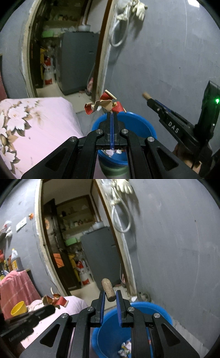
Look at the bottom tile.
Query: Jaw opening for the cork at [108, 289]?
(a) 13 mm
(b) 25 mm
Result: a
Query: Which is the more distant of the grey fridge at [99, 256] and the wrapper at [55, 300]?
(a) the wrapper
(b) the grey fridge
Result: b
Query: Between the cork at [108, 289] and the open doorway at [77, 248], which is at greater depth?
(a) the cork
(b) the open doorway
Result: b
